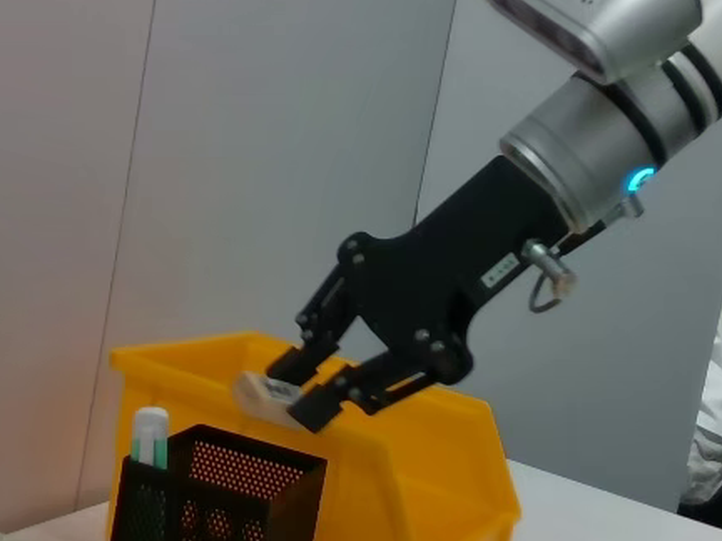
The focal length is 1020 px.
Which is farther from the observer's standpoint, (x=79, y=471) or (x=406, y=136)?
(x=406, y=136)

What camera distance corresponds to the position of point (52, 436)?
0.63m

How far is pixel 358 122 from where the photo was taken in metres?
0.89

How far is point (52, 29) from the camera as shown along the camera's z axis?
557 mm

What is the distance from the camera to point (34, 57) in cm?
55.0

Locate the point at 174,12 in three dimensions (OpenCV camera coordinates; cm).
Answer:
(-11.7, -16.2, 64.4)

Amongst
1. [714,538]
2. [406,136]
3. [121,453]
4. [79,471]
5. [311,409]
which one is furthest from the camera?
[406,136]

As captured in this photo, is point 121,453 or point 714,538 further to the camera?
point 714,538

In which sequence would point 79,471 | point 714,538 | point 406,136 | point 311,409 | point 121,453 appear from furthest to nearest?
point 406,136 → point 714,538 → point 79,471 → point 121,453 → point 311,409

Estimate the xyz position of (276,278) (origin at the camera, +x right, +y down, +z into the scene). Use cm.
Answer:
(-6.8, 0.6, 82.5)

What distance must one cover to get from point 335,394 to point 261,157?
33.9 cm

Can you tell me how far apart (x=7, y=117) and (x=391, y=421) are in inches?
11.34

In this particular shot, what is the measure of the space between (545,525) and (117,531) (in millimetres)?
423

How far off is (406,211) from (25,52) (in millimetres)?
533

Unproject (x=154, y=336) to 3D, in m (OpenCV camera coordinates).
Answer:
(-0.140, 0.045, 0.697)

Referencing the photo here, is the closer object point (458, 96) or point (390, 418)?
point (390, 418)

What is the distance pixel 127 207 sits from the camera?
643 mm

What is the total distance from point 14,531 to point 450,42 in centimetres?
64.2

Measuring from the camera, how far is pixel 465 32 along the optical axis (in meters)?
1.03

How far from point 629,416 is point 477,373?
0.641 feet

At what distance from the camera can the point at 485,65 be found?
103.6 cm

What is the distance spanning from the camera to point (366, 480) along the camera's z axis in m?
0.51

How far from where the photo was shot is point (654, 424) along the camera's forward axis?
45.40 inches
